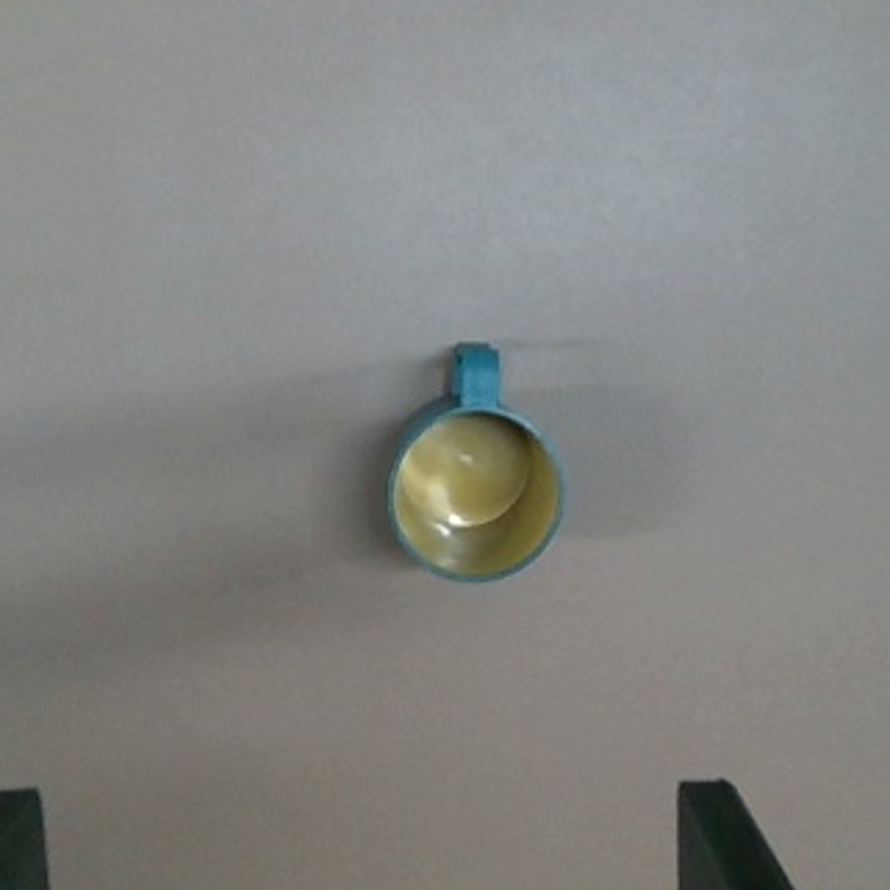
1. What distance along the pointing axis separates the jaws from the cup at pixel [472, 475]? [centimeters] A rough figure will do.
Roughly 41 centimeters.
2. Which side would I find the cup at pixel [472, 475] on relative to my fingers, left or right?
Right, no doubt.
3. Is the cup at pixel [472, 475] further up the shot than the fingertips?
Yes.
